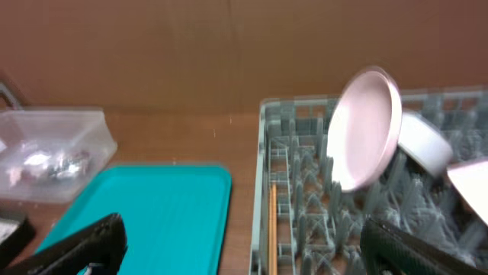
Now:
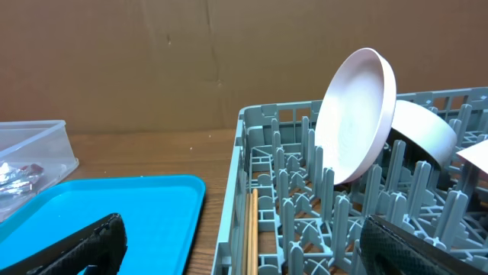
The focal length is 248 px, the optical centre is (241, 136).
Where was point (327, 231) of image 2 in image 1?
[332, 226]
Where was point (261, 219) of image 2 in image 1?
[279, 212]
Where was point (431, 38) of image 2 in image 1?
[455, 33]
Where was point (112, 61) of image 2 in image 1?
[137, 49]
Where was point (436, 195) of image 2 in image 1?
[428, 198]
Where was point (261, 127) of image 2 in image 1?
[279, 121]
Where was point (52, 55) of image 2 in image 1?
[81, 42]
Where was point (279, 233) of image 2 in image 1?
[293, 226]
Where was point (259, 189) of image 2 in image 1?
[277, 184]
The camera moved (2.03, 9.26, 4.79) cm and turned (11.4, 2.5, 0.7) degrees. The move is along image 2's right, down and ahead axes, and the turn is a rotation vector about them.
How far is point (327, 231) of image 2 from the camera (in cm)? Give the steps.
Same point in image 1: (332, 226)
Lens distortion: small
Corrected for the turn = (332, 226) rotated by (-11.4, -2.5, -0.7) degrees = (330, 284)
Shift in y = 284 - 231 = 53 px
Pixels from centre = 284 - 136 = 148 px
Depth = (focal length * move down - pixels from centre * move ahead) / shift = (248 * 9.26 - 148 * 4.79) / 53 = (2296.48 - 708.92) / 53 = 1587.56 / 53 = 30.0 cm
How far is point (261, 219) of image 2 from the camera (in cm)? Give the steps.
Same point in image 1: (279, 212)
Lens distortion: small
Corrected for the turn = (279, 212) rotated by (-11.4, -2.5, -0.7) degrees = (272, 269)
Shift in y = 269 - 219 = 50 px
Pixels from centre = 269 - 136 = 133 px
Depth = (focal length * move down - pixels from centre * move ahead) / shift = (248 * 9.26 - 133 * 4.79) / 50 = (2296.48 - 637.07) / 50 = 1659.41 / 50 = 33.2 cm
